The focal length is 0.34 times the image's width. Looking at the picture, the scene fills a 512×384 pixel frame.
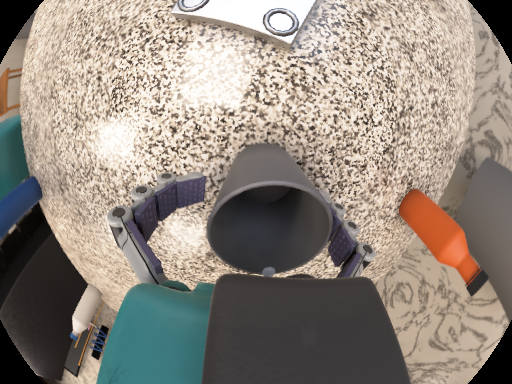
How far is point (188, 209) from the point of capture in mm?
218

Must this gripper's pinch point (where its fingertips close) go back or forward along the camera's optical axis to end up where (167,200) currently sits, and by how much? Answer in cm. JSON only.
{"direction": "back", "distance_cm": 4.8}

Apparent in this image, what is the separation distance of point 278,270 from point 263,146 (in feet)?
0.367

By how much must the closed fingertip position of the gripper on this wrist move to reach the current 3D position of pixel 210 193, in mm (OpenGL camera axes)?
(-53, -6, -56)

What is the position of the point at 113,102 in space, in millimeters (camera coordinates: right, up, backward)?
(-176, 110, -140)

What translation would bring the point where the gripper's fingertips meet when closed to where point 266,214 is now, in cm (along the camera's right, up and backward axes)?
(1.5, -2.9, -4.2)

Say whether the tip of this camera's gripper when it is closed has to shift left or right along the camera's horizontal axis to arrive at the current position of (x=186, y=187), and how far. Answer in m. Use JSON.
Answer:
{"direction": "left", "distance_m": 0.046}

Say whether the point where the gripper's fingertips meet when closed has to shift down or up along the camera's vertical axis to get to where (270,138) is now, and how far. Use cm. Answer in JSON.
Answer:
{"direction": "up", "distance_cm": 5.2}

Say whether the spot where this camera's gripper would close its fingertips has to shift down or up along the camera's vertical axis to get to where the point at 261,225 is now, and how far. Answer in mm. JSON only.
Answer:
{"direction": "down", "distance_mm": 39}

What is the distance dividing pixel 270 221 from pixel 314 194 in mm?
96

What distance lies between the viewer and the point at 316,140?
0.175 meters

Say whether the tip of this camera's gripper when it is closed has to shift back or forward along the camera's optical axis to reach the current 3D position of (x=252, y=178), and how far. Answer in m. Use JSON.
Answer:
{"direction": "back", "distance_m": 0.055}

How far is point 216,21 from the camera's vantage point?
3.99 inches

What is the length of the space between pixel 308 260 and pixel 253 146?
4.59 inches

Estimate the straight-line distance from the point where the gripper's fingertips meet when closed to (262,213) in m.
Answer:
0.053

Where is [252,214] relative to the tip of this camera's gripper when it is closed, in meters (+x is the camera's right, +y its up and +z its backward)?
(-0.001, -0.029, -0.039)

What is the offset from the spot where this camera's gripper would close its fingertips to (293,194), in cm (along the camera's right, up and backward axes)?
(4.4, -0.7, -3.8)

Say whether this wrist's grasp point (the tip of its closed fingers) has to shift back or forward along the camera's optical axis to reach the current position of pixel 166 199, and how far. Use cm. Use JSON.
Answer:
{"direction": "back", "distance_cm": 4.9}

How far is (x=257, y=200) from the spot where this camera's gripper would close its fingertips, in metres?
0.060

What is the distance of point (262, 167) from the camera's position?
10.7 cm
